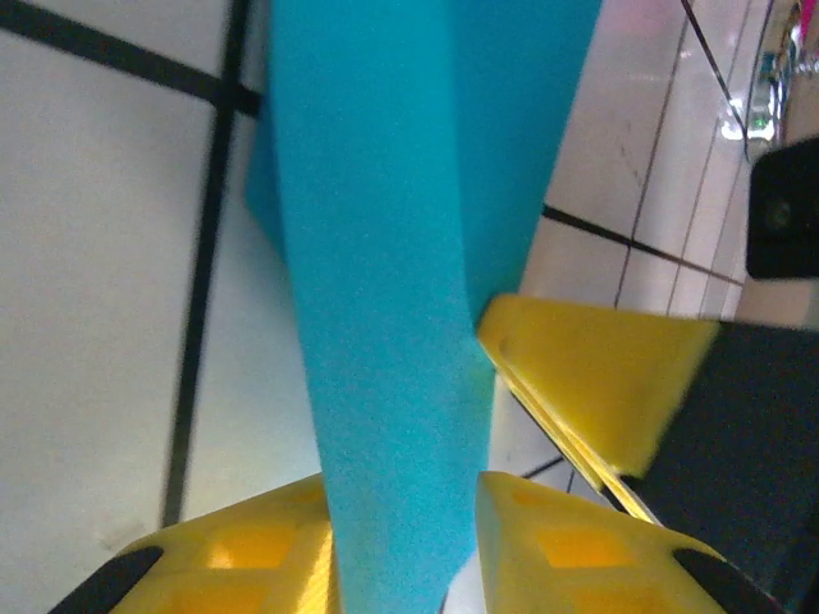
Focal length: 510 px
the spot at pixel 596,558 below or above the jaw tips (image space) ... Below.
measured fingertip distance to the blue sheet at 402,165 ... 6.5 cm.
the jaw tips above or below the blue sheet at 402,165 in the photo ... Below.
